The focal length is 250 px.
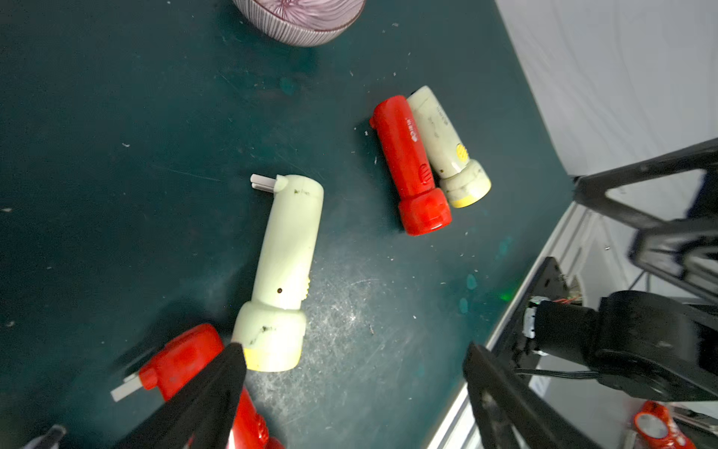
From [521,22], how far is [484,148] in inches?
10.36

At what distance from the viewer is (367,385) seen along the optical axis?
0.227 m

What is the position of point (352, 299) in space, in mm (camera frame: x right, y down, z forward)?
(-3, 70, 227)

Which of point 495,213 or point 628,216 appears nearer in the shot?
point 628,216

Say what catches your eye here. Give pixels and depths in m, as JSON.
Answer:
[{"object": "cream flashlight", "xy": [287, 252], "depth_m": 0.173}, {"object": "red flashlight", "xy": [178, 365], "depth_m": 0.139}]

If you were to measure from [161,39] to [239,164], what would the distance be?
94 millimetres

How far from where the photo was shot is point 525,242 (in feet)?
1.208

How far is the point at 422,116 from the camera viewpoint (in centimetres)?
24.8

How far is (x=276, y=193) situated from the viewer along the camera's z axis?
18.4cm

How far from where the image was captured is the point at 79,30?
0.155 m

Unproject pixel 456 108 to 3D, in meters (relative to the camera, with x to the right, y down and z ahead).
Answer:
(0.129, -0.128, 0.320)

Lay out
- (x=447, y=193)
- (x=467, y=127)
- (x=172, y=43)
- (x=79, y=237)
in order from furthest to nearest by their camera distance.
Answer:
(x=467, y=127) → (x=447, y=193) → (x=172, y=43) → (x=79, y=237)

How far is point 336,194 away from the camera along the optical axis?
0.229m

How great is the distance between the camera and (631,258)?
0.531ft

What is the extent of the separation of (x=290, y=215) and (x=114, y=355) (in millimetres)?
128

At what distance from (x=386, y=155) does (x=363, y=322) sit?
14.8cm

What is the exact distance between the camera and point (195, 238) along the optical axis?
175 millimetres

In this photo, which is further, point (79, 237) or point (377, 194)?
point (377, 194)
